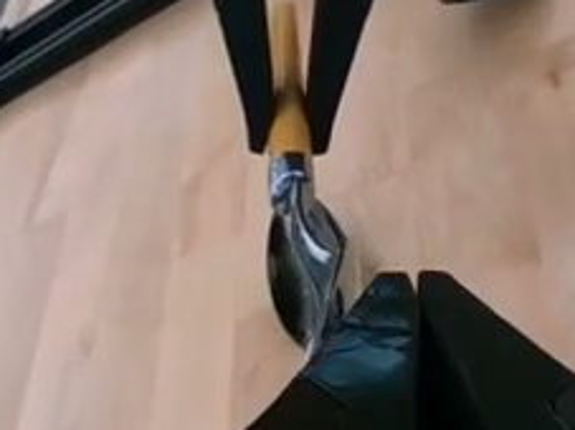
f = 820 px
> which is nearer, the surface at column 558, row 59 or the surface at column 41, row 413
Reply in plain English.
Between the surface at column 558, row 59 and the surface at column 41, row 413, the one more in the foreground is the surface at column 558, row 59.
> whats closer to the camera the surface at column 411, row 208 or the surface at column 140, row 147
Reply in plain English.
Of the two, the surface at column 411, row 208 and the surface at column 140, row 147, the one nearest the camera is the surface at column 411, row 208.
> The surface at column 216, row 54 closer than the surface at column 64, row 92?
yes
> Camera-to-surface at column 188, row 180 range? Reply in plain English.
In camera coordinates, the surface at column 188, row 180 has a depth of 45.0 cm.
